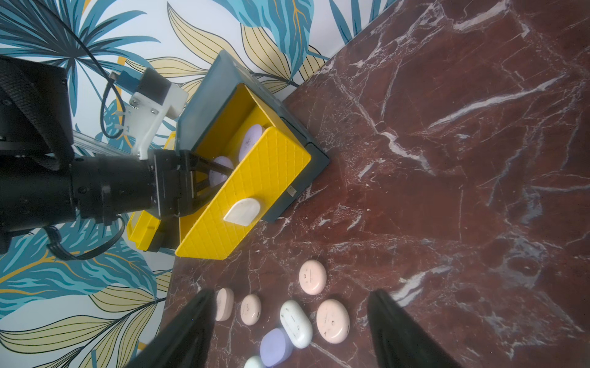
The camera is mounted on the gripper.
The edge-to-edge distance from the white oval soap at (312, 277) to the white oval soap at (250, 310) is 11cm.
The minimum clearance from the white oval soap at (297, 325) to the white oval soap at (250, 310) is 7cm.
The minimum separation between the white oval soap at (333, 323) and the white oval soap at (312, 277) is 2cm.
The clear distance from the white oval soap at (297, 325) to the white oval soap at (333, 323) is 2cm.
